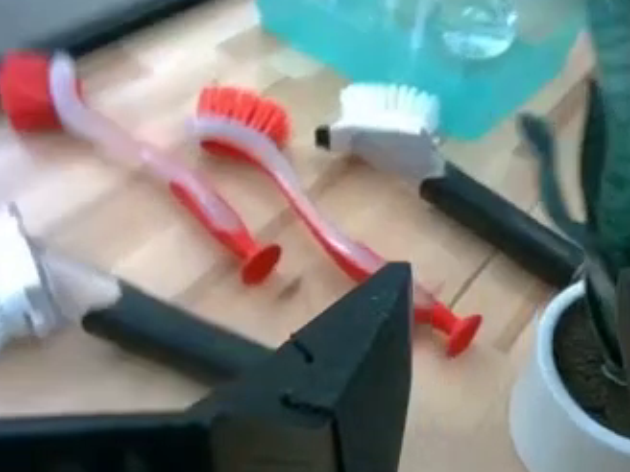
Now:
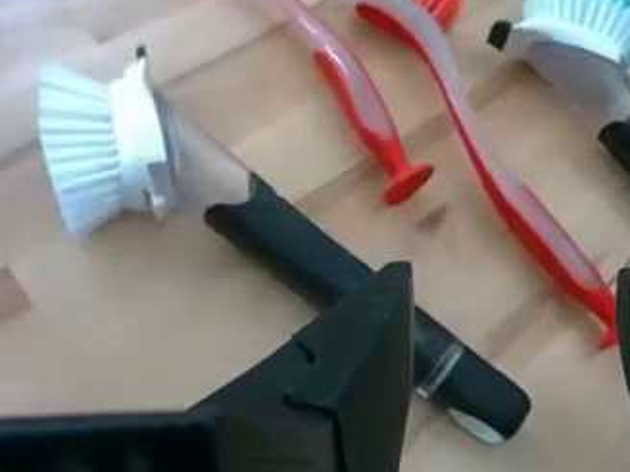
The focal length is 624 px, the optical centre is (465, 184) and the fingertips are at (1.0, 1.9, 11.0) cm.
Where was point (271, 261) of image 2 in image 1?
[152, 350]
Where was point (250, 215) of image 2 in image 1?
[126, 317]
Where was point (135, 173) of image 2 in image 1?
[14, 301]
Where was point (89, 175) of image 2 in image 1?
out of view
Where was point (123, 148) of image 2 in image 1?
[2, 283]
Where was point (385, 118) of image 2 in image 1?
[234, 219]
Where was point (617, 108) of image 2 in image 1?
[430, 170]
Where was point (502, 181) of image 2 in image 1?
[342, 246]
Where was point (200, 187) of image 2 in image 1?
[75, 301]
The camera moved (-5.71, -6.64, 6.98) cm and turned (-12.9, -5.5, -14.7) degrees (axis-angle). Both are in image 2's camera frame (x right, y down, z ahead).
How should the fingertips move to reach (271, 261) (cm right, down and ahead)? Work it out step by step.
Same point in image 1: (152, 350)
Lens distortion: small
Without the rotation = (152, 350) rotated by (12.9, 5.5, 14.7) degrees = (216, 132)
Disparity in y = 132 - 261 = -129 px
Pixels from centre = 132 - 184 = -52 px
Depth = (focal length * move down - pixels from centre * move ahead) / disparity = (624 * (-6.64) - (-52) * 6.98) / (-129) = (-4143.36 - (-362.96)) / (-129) = -3780.4 / (-129) = 29.3 cm
Right of the camera = (x - centre x) * depth / focal length = (271 - 465) * 29.3 / 624 = -9.1 cm
Down from the camera = (y - centre y) * depth / focal length = (261 - 184) * 29.3 / 624 = 3.6 cm
From the fingertips = (right, down, depth) - fingertips = (-9.1, 3.6, 29.3) - (1.0, 1.9, 11.0) = (-10.1, 1.7, 18.3) cm
Between the fingers? no
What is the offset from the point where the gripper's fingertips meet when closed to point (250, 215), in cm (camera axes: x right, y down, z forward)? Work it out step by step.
Same point in image 1: (126, 317)
Lens distortion: small
Without the rotation = (126, 317) rotated by (12.9, 5.5, 14.7) degrees = (198, 95)
Disparity in y = 95 - 215 = -120 px
Pixels from centre = 95 - 184 = -89 px
Depth = (focal length * move down - pixels from centre * move ahead) / disparity = (624 * (-6.64) - (-89) * 6.98) / (-120) = (-4143.36 - (-621.22)) / (-120) = -3522.14 / (-120) = 29.4 cm
Right of the camera = (x - centre x) * depth / focal length = (250 - 465) * 29.4 / 624 = -10.1 cm
Down from the camera = (y - centre y) * depth / focal length = (215 - 184) * 29.4 / 624 = 1.5 cm
From the fingertips = (right, down, depth) - fingertips = (-10.1, 1.5, 29.4) - (1.0, 1.9, 11.0) = (-11.1, -0.4, 18.4) cm
Between the fingers? no
